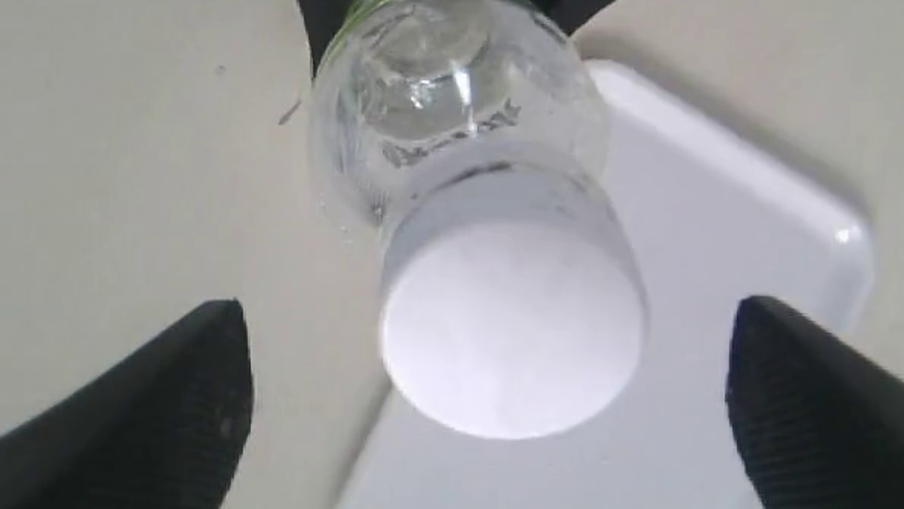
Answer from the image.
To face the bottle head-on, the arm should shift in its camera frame up.
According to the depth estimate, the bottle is 6.0 inches from the camera.
